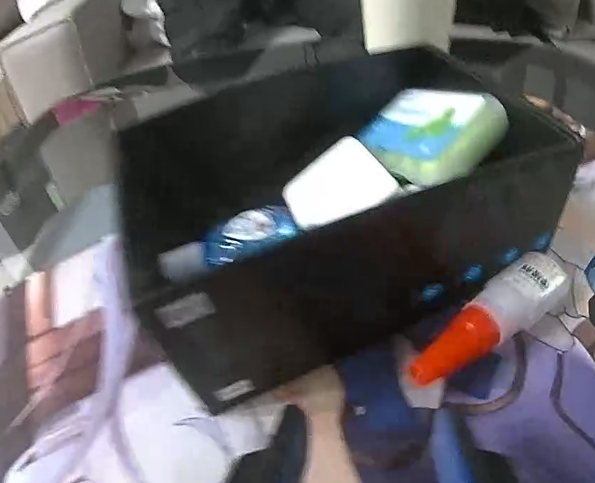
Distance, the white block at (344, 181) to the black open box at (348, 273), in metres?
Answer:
0.065 metres
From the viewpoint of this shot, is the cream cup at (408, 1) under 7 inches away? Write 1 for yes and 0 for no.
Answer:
0
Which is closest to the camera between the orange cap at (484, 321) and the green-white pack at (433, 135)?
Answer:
The orange cap
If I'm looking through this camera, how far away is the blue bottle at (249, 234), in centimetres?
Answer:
17.0 centimetres
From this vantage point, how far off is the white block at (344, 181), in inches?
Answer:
7.6 inches
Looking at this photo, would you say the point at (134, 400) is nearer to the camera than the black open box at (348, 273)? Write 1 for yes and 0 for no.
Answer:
0
